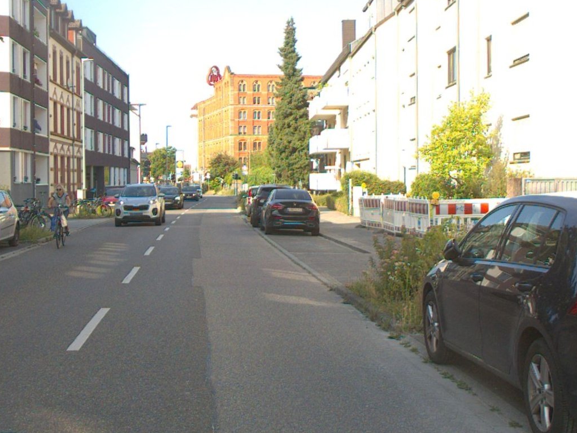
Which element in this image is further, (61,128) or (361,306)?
(61,128)

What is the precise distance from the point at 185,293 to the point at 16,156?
131 ft

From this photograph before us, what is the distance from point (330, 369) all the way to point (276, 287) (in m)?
6.43

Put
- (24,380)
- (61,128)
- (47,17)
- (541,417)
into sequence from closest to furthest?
1. (541,417)
2. (24,380)
3. (47,17)
4. (61,128)

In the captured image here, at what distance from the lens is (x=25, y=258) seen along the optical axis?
65.1ft

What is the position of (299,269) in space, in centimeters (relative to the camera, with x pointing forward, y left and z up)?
(1738, -20, -96)

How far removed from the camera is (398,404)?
6572mm

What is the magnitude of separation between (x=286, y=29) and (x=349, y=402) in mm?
73799

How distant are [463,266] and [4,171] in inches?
1730

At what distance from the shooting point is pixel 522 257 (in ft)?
20.8

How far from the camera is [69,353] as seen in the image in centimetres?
832

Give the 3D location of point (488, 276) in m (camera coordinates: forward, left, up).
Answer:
(6.64, -1.43, -0.40)

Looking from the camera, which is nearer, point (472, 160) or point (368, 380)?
point (368, 380)

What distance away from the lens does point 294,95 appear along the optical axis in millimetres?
77830

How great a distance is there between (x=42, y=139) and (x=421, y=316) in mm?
50828

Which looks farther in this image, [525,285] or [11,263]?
[11,263]

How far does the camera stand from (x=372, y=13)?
52.0m

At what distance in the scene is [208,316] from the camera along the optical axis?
10.8 meters

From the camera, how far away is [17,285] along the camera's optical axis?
14.5 meters

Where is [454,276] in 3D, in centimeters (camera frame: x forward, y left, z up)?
(752, -134, -47)

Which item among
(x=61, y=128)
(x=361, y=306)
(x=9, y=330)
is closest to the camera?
(x=9, y=330)

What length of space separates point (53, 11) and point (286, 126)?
23.6 m

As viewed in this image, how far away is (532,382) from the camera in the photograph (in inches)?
230
